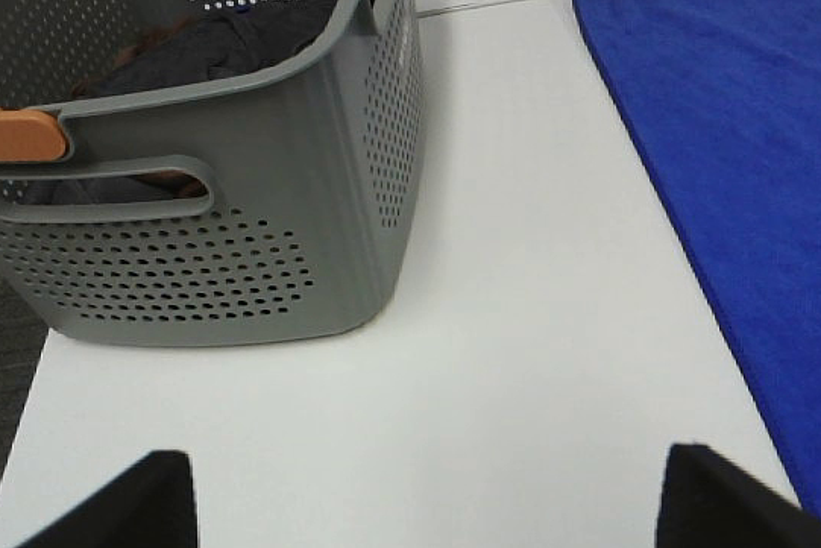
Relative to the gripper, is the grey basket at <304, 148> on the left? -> yes
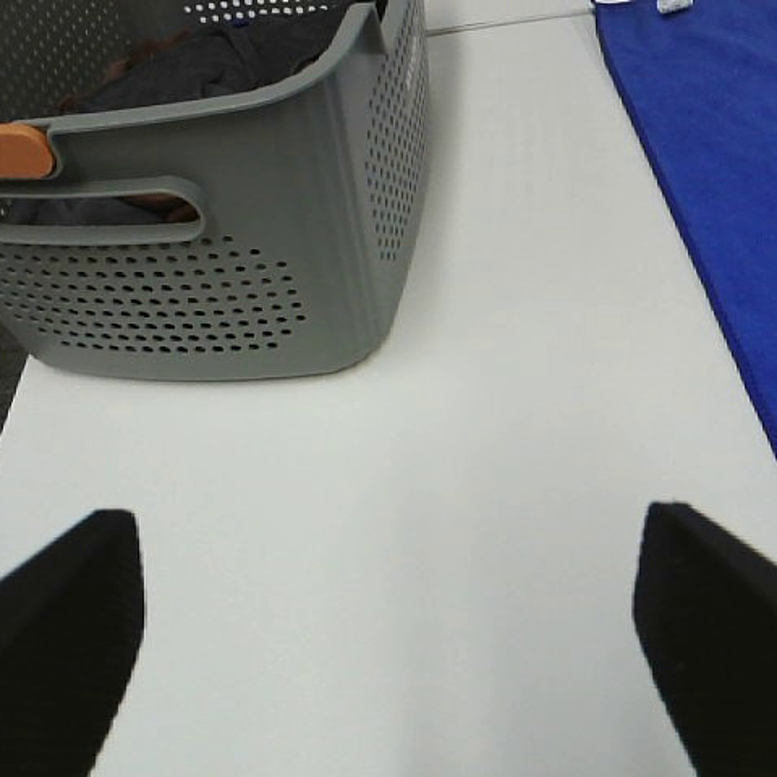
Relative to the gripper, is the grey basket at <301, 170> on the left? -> yes
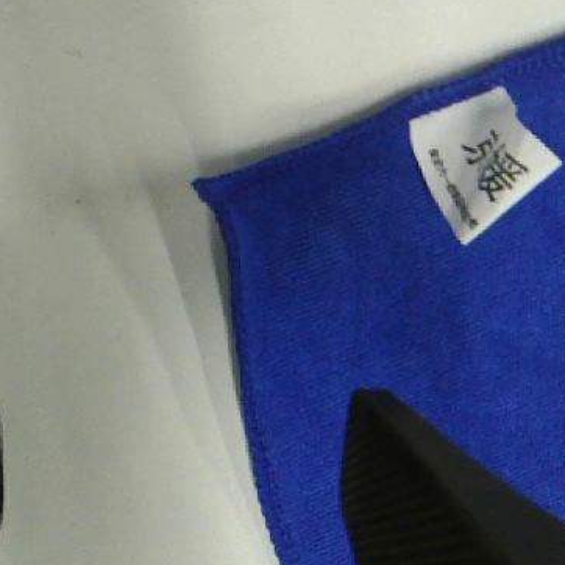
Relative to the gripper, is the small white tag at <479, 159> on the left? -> no
